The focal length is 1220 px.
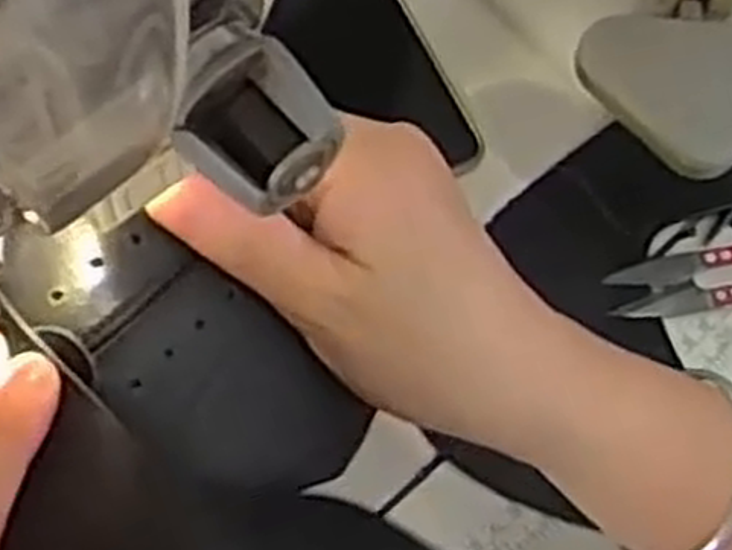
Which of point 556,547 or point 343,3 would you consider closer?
point 556,547

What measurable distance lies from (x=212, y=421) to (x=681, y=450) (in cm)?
12.8

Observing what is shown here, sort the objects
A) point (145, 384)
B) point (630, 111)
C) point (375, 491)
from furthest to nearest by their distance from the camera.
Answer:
point (375, 491)
point (630, 111)
point (145, 384)

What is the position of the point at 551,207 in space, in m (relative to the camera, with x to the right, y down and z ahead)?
(0.076, -0.028, 0.500)

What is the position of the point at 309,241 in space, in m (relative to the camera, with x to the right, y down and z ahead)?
(-0.014, -0.008, 0.304)

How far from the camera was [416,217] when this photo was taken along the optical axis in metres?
0.300

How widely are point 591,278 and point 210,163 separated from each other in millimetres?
341

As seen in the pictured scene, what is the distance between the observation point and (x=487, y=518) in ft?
1.509

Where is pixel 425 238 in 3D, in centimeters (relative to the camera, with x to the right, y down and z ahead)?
(1.5, -0.9, 30.1)

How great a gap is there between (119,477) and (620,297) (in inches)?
10.49

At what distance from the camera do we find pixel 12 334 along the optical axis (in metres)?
0.292

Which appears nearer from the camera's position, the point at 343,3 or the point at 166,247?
the point at 166,247

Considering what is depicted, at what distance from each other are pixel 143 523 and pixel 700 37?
0.900ft

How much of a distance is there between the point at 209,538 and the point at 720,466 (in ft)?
0.481

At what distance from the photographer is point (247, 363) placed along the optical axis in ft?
1.046

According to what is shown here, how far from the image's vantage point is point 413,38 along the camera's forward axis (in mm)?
526

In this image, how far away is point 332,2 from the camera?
54.0 cm

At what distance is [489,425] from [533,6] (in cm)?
25.3

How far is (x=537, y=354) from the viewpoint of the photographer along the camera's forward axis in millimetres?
315

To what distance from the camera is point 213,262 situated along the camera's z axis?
30.6cm

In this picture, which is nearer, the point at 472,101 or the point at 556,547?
the point at 556,547

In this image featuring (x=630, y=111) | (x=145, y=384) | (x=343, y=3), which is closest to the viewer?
(x=145, y=384)

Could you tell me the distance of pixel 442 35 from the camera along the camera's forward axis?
1.725 feet
